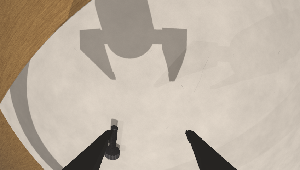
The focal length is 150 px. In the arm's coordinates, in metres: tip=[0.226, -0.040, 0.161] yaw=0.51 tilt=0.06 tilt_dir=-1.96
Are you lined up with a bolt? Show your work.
Bolt: at (112, 150)
Going straight down, the gripper lands at: (151, 101)
Error right in the image ≈ -0.068 m
Error up in the image ≈ -0.088 m
Image right, in the arm's axes = (cos(yaw), sin(yaw)) = (cos(0.51), sin(0.51)) = (0.873, 0.488)
Image up, in the arm's axes = (-sin(yaw), cos(yaw)) = (-0.488, 0.873)
Move = error right · image right + error up · image up = -0.068 · (0.873, 0.488) + (-0.088) · (-0.488, 0.873) = (-0.016, -0.110) m
Target = tip + move = (0.226, -0.040) + (-0.016, -0.110) = (0.210, -0.150) m
Length of the move = √((-0.016)² + (-0.110)²) = 0.111 m
Lined up (within 0.02 m)? 0.111 ≥ 0.02, so no
